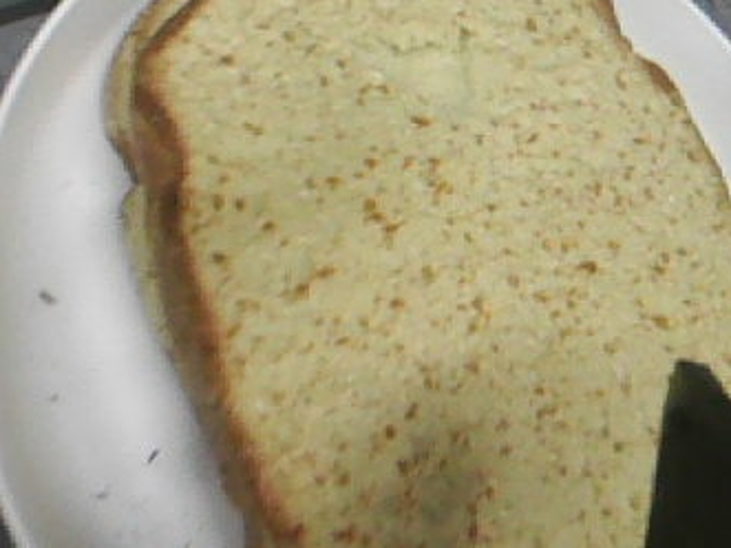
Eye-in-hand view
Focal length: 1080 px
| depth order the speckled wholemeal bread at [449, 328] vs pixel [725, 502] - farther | The speckled wholemeal bread at [449, 328]. |
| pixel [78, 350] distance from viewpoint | 0.19 m. |
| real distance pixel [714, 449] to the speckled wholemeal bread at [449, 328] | 0.09 m. |
